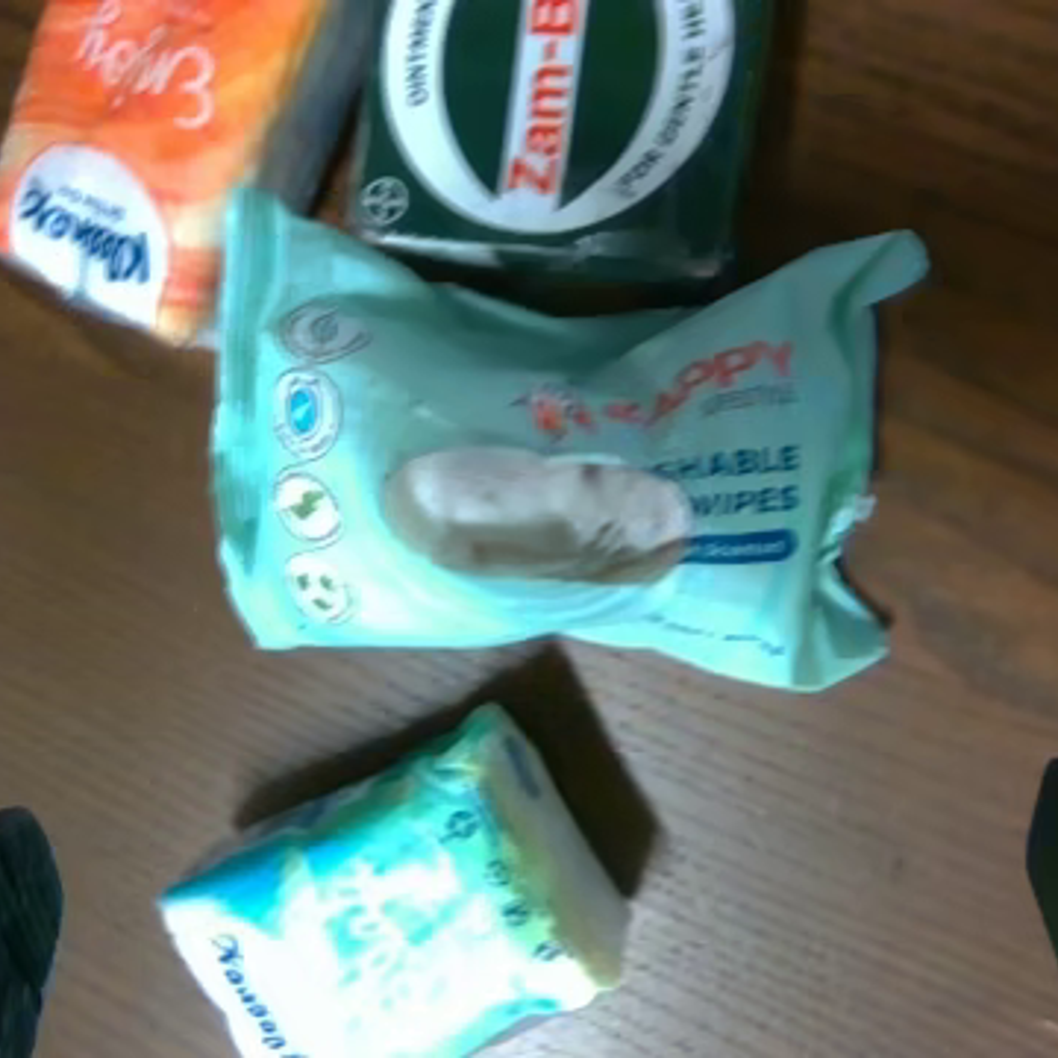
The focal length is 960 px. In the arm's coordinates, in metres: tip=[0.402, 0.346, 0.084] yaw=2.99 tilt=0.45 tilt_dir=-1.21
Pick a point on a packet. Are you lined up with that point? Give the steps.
Packet: at (509, 474)
Where the gripper would land: (627, 689)
Gap right in the image ≈ -0.013 m
Gap up in the image ≈ 0.040 m
Image right, in the arm's axes = (cos(yaw), sin(yaw)) = (cos(2.99), sin(2.99)) = (-0.989, 0.151)
Image up, in the arm's axes = (-sin(yaw), cos(yaw)) = (-0.151, -0.989)
Move = gap right * image right + gap up * image up = -0.013 * (-0.989, 0.151) + 0.040 * (-0.151, -0.989) = (0.007, -0.042) m
Goal = tip + move = (0.402, 0.346) + (0.007, -0.042) = (0.409, 0.304) m
Length of the move = sqrt(0.007^2 + (-0.042)^2) = 0.043 m
Lined up (within 0.02 m)? 0.043 >= 0.02, so no
